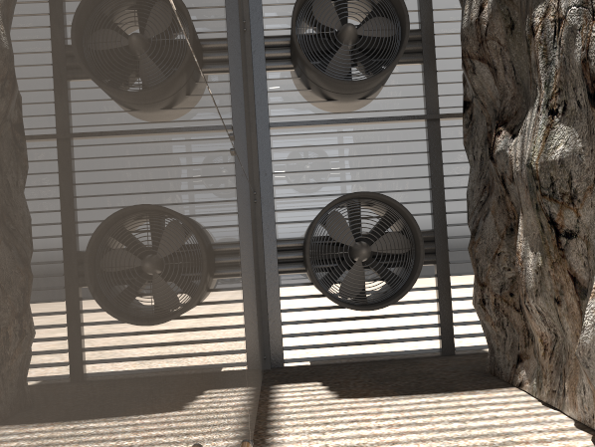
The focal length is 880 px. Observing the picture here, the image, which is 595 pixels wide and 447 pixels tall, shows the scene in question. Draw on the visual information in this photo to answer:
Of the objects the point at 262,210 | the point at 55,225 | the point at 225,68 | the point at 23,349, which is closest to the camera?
the point at 23,349

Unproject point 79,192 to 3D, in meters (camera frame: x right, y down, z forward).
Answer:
(-0.36, -0.05, 1.48)

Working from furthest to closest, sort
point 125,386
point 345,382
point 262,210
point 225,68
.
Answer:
point 262,210, point 345,382, point 225,68, point 125,386

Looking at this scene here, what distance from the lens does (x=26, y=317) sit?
3.72 ft

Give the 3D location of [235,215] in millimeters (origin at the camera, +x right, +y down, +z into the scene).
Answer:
(-467, -60, 6706)

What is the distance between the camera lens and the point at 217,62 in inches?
221

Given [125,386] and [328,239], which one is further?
[328,239]

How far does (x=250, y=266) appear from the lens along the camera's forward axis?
9.21 meters

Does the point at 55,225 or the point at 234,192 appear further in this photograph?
the point at 234,192

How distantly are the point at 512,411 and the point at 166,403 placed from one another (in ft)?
21.8

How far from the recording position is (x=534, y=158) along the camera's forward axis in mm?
7798

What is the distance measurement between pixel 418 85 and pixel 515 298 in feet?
14.8

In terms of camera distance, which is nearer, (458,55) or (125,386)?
(125,386)

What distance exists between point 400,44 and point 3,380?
1171cm

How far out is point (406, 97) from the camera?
13.2 meters

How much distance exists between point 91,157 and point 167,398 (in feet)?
3.21

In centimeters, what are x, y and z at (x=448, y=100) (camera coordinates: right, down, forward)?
(230, -188, 1338)

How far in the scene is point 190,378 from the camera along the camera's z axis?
2955mm

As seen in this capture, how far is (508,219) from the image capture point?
9.94m

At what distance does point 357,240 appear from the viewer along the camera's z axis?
504 inches

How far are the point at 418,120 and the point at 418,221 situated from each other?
1513 mm

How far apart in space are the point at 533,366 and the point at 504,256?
1298mm

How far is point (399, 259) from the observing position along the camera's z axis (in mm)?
13142
